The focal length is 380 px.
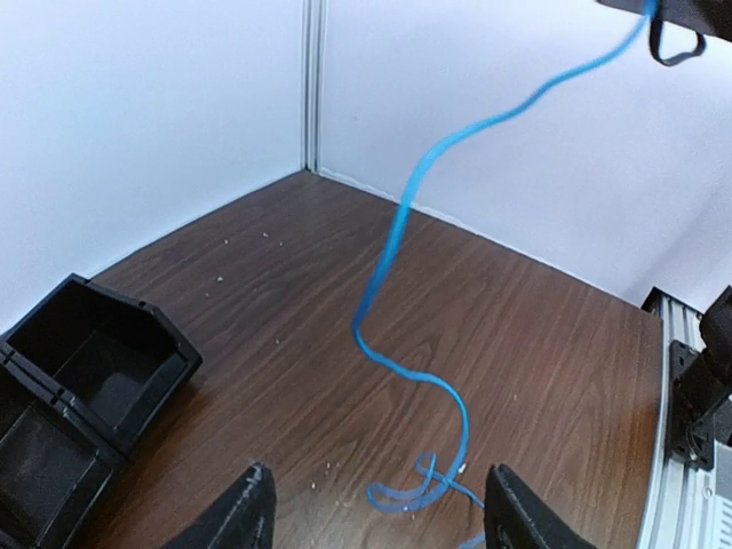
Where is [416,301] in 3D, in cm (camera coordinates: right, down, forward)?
(5.0, 1.8, 46.0)

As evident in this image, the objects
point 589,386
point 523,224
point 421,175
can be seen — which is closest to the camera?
point 589,386

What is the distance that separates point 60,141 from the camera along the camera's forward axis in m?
0.355

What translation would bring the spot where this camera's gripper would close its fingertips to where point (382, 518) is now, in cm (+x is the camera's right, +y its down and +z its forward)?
(0.4, 12.6, 16.7)

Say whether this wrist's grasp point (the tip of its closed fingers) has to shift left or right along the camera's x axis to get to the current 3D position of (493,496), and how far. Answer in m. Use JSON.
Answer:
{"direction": "right", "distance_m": 0.029}

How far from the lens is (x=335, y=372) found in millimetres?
370

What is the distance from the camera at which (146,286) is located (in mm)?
441

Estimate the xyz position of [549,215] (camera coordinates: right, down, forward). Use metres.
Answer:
(0.273, -0.111, 0.557)

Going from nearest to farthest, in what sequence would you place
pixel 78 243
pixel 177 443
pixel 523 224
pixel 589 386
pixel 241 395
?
pixel 177 443
pixel 241 395
pixel 589 386
pixel 78 243
pixel 523 224

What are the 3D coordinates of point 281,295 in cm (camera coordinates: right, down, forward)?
(-11.2, 1.1, 45.1)

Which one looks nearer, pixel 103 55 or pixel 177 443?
pixel 177 443

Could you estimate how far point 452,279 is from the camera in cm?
50.0

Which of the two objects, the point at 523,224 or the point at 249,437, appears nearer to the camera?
the point at 249,437

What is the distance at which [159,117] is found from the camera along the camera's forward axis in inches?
18.46

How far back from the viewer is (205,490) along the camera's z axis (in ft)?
0.855

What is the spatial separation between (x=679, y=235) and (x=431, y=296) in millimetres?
392

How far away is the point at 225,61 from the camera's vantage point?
516mm

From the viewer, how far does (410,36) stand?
0.537m

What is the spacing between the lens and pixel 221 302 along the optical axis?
0.432m

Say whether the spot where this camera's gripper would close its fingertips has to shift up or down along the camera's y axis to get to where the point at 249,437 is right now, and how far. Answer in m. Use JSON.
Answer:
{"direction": "down", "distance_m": 0.078}

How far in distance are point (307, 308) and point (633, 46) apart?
543 millimetres

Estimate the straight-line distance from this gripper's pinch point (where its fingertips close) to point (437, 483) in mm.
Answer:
228

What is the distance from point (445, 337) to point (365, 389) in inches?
4.47

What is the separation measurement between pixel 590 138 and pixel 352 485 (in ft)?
1.718

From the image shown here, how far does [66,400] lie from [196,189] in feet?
1.477

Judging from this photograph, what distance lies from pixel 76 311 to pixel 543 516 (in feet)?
1.489

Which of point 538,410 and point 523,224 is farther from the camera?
point 523,224
